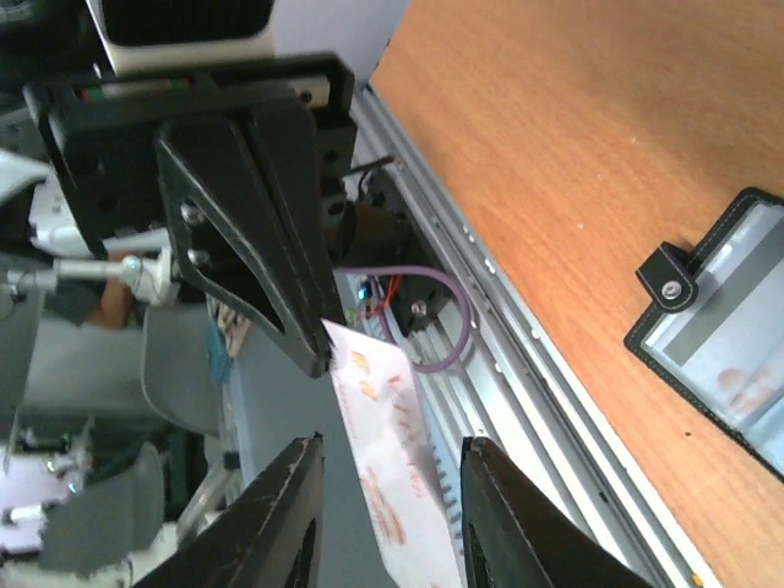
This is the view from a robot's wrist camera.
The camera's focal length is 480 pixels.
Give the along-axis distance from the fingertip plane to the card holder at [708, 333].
5.4 in forward.
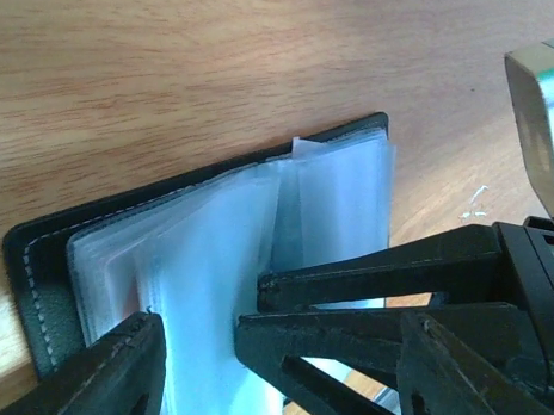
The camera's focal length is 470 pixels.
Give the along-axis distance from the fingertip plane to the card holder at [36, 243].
0.6 in forward.
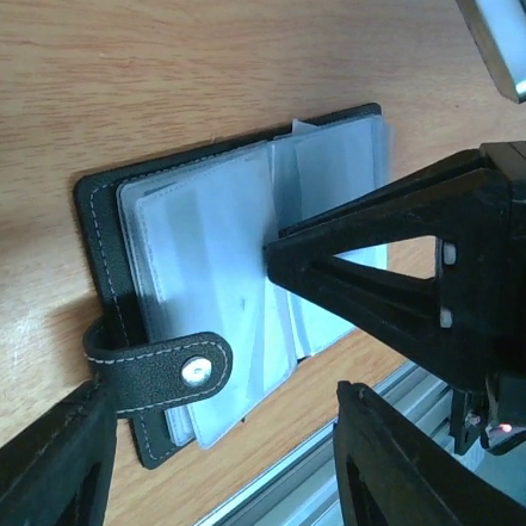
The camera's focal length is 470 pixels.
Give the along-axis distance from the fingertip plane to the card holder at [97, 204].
2.0 in forward.
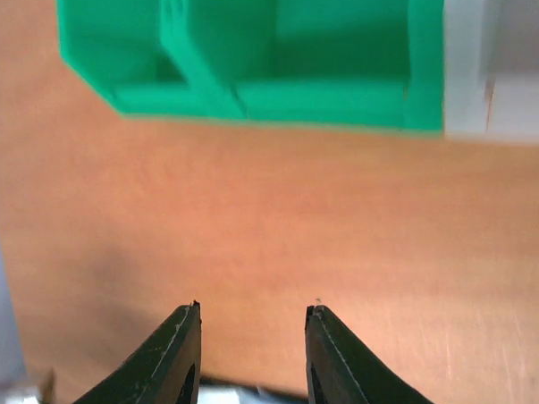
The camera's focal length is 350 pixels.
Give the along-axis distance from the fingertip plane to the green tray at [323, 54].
6.1 in forward.
